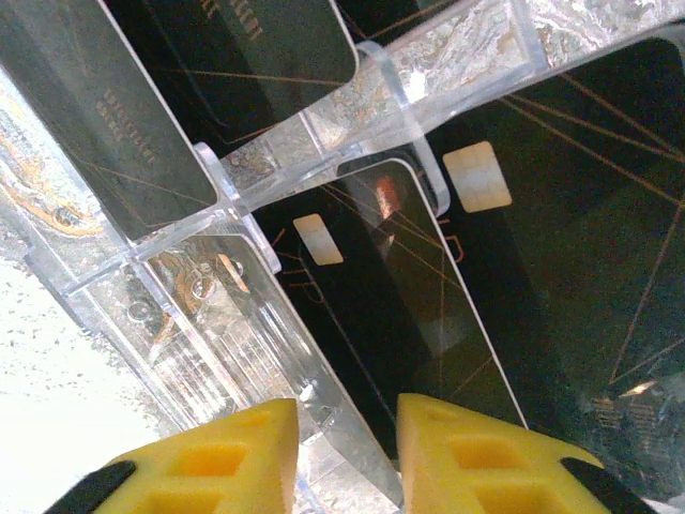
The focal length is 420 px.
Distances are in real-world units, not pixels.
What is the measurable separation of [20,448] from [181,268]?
0.078 metres

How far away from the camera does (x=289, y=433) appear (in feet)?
0.267

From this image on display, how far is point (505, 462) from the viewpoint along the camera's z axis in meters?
0.071

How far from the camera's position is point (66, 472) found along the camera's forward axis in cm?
14.2

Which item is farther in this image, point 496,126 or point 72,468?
point 72,468

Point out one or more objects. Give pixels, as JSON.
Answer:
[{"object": "clear plastic rack", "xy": [322, 118]}]

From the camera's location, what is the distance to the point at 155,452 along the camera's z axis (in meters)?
0.068

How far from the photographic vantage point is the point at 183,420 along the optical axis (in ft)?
0.496

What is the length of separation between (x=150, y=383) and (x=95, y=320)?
0.029m

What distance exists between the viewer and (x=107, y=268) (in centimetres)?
13.5

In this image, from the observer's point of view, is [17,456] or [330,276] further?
[17,456]

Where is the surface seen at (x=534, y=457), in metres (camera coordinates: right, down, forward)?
(0.029, 0.031, 0.064)

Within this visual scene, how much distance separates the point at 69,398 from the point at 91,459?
0.079 ft

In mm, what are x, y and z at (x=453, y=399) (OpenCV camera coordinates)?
(23, 30, 87)

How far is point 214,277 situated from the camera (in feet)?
0.478

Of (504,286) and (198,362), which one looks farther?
(198,362)

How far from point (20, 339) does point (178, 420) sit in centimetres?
5.7

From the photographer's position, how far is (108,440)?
14.4cm
